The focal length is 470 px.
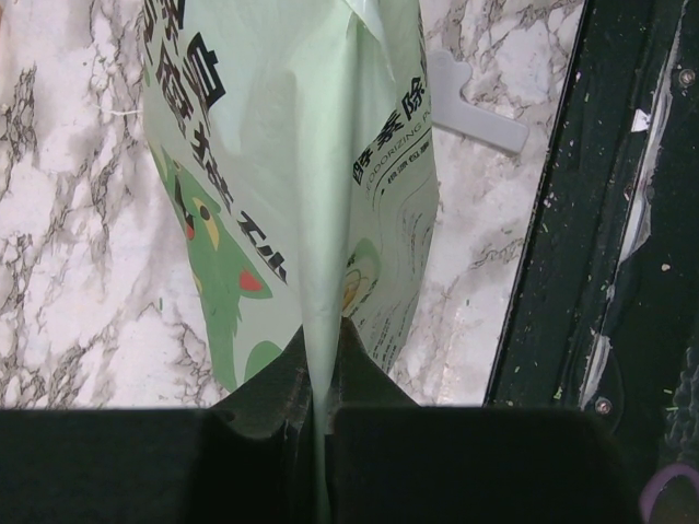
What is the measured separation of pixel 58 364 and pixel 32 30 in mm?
245

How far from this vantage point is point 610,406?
1.088ft

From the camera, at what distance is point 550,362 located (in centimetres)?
33.7

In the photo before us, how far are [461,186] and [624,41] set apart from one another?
157mm

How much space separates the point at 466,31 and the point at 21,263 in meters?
0.36

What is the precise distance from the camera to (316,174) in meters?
0.10

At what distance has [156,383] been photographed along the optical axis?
0.34 m

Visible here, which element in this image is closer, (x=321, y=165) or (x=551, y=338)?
(x=321, y=165)

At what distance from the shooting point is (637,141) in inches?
13.19

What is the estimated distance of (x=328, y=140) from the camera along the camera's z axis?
0.312ft

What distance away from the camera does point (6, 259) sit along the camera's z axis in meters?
0.35

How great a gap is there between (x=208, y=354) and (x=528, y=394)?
0.764ft

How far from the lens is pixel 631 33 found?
336 mm

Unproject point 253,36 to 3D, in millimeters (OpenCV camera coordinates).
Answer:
(-23, -54, 113)

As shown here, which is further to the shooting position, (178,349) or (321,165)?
(178,349)

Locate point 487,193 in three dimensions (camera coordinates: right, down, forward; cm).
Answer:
(9.9, -4.9, 33.8)

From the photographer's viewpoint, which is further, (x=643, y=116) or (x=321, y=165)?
(x=643, y=116)

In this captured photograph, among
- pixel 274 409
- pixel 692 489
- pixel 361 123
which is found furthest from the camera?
pixel 692 489

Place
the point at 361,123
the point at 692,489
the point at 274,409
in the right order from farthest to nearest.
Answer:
the point at 692,489 > the point at 361,123 > the point at 274,409

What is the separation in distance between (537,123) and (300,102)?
28.8cm

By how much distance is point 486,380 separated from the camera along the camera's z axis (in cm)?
33.9

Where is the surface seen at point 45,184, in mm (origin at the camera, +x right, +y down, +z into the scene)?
(-222, -57, 345)

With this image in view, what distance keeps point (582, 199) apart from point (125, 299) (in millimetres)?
338
